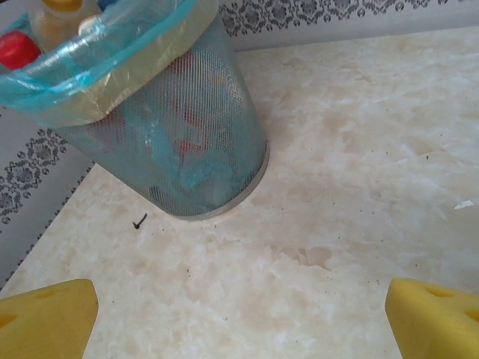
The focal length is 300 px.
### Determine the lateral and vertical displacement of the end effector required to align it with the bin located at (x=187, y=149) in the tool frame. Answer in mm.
Left by 57 mm; down by 37 mm

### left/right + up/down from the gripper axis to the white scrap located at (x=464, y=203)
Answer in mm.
Right by 244 mm; down by 86 mm

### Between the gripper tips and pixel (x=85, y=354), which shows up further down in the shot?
Pixel (x=85, y=354)

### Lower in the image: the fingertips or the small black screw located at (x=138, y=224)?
The fingertips

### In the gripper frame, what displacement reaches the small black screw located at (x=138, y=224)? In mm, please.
Left by 165 mm; down by 200 mm; forward by 337 mm

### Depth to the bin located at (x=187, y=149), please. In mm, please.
~327 mm

